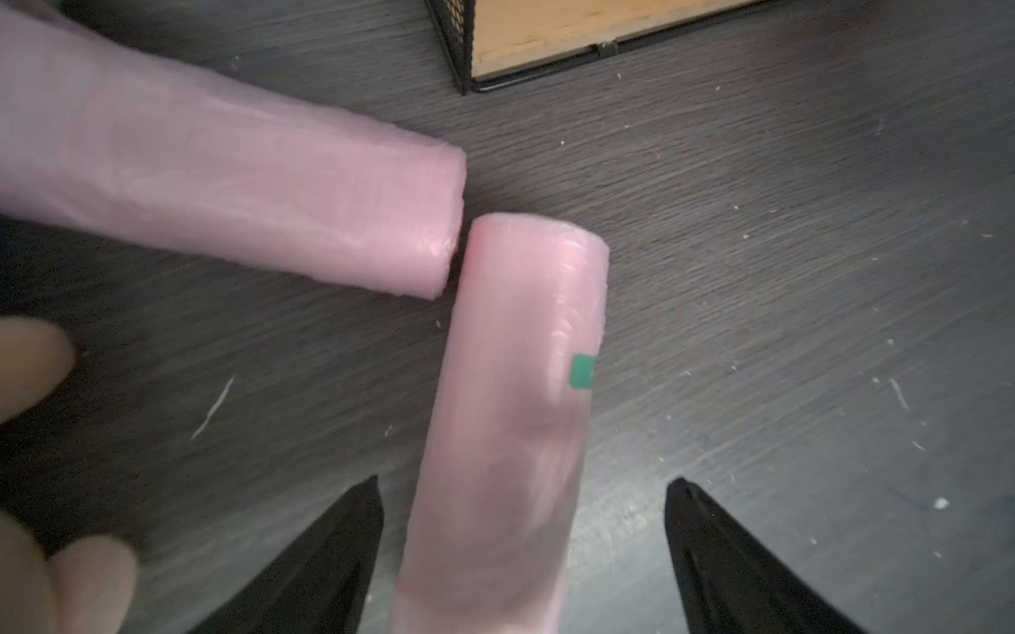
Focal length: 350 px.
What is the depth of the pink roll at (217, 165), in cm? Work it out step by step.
Physical size ≈ 4.6 cm
Opposite edges: (195, 253), (238, 83)
Apparent size = √((238 - 195)² + (253 - 83)²) = 175 px
Depth = focal length · physical size / apparent size = 350 · 4.6 / 175 = 9.2 cm
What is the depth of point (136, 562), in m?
0.12
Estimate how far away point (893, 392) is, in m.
0.18
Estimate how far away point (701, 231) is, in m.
0.17
